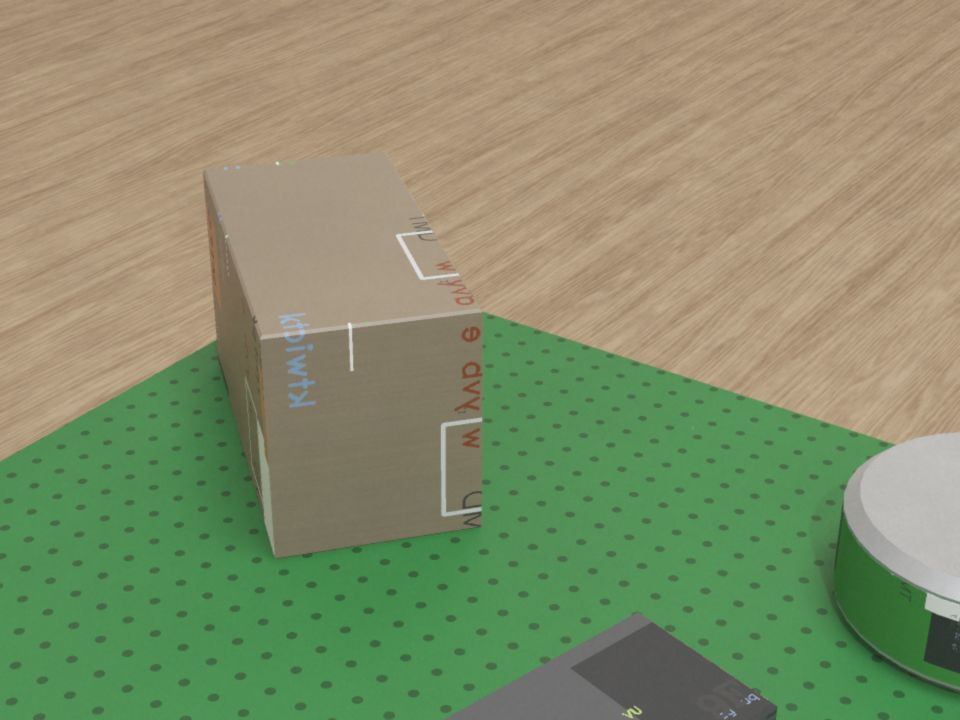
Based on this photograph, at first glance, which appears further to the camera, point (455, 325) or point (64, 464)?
point (64, 464)

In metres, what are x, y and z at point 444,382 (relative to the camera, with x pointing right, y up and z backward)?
(-0.010, -0.006, -0.466)

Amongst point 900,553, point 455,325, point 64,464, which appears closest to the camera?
point 900,553

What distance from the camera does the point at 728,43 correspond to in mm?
2911

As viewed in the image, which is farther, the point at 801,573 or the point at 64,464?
the point at 64,464

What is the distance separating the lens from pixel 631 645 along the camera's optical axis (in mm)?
382

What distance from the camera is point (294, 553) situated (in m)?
0.48

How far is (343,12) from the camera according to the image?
3061 mm

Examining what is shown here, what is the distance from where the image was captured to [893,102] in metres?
2.65

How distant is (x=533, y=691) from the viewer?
1.206 feet

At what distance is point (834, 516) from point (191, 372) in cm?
22.7

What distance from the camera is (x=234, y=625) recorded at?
1.485 ft

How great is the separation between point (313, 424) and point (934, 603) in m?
0.17

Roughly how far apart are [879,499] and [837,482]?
71mm

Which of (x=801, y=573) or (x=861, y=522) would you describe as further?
(x=801, y=573)

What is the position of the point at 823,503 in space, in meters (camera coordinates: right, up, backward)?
(0.106, -0.044, -0.507)

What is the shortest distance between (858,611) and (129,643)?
0.20 meters

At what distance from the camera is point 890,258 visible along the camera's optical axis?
2.13 m

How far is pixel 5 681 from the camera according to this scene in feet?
1.42

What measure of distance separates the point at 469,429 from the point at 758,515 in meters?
0.10

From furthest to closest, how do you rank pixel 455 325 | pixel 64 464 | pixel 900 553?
pixel 64 464
pixel 455 325
pixel 900 553

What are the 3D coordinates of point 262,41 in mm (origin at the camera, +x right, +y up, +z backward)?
(-386, 565, -2908)

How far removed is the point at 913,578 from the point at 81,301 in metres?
1.71
